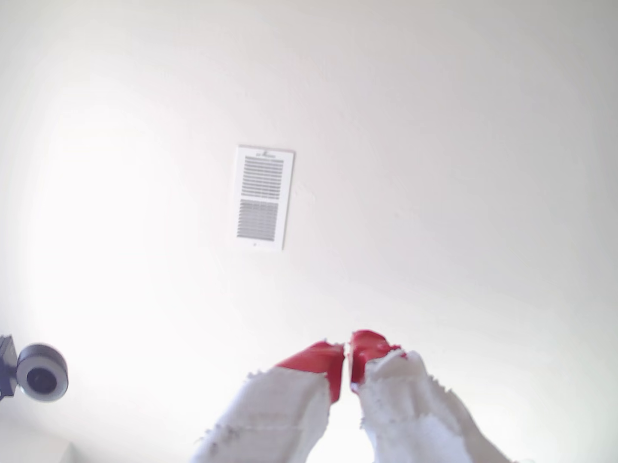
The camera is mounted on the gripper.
Q: How far is the spot at pixel 327,322 from me, looking through this camera? (in m)
A: about 1.89 m
Q: Estimate the distance that separates the spot at pixel 242,112 and the spot at pixel 330,148. (in m)
A: about 0.31 m
Q: How far does the spot at pixel 526,188 lie from the point of view of this shot? (in m)
A: about 1.74 m
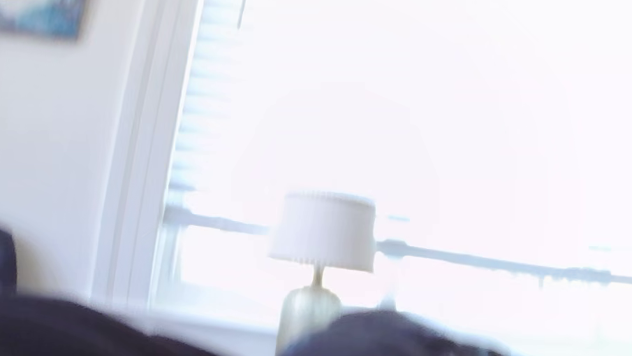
Q: How far is the spot at pixel 209,112 from me, looking through this camera? (in m)
A: about 1.97 m
Q: Estimate the distance that separates the spot at pixel 302,69 and the spot at pixel 534,257. (in m)
A: about 0.73 m
Q: How far does the spot at pixel 510,292 lie from the point of view of this shot? (in m)
A: about 2.06 m
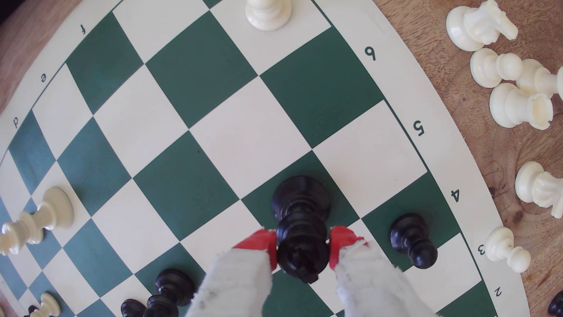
Q: How far is the spot at pixel 35,140 from me, looking through this camera? (in m)
A: about 0.15 m
Q: Estimate the distance that separates the spot at pixel 256,203 and the spot at pixel 59,262. (in m)
A: about 0.13 m
Q: How far does the spot at pixel 195,104 lie from the point of view of this shot? (in m)
A: about 0.15 m
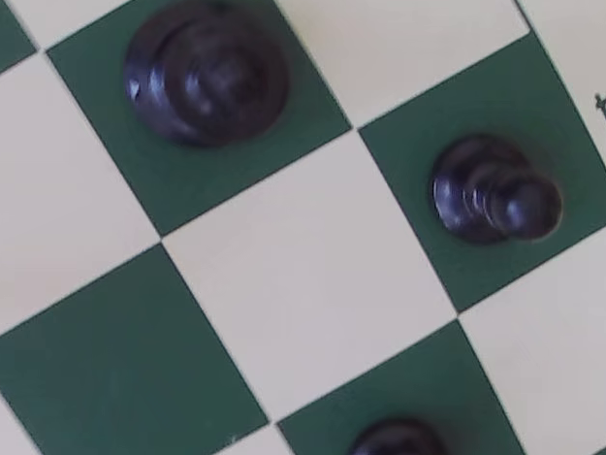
Q: How far is the spot at pixel 496,345 from me, looking through this camera? (in m)
A: about 0.21 m
Q: Estimate the distance that separates the spot at pixel 72,258 and the spot at pixel 552,118. (in m)
A: about 0.09 m
Q: How far does the spot at pixel 392,172 lie from the point of view of this shot? (in m)
A: about 0.20 m
